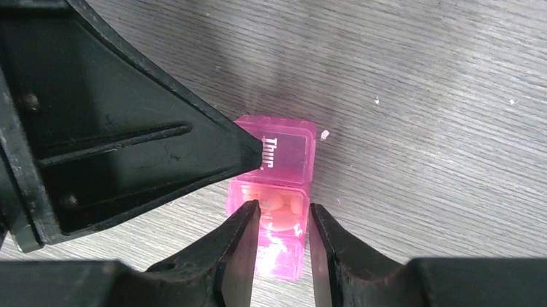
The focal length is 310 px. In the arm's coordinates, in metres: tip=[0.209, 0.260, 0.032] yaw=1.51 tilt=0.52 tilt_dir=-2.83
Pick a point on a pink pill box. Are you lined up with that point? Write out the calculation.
Pink pill box: at (278, 184)
Where the gripper would land: (281, 210)
Offset right in the picture ≈ -0.001 m
Offset up in the picture ≈ 0.013 m
Picture right, in the arm's axes = (cos(yaw), sin(yaw)) = (cos(1.51), sin(1.51)) = (0.061, 0.998)
Picture up, in the arm's axes = (-sin(yaw), cos(yaw)) = (-0.998, 0.061)
Move = offset right × picture right + offset up × picture up = -0.001 × (0.061, 0.998) + 0.013 × (-0.998, 0.061) = (-0.013, 0.000) m
New position = tip + move = (0.209, 0.260) + (-0.013, 0.000) = (0.196, 0.260) m
Distance to move = √((-0.013)² + 0.000²) = 0.013 m
Lined up (within 0.02 m)? 0.013 < 0.02, so yes
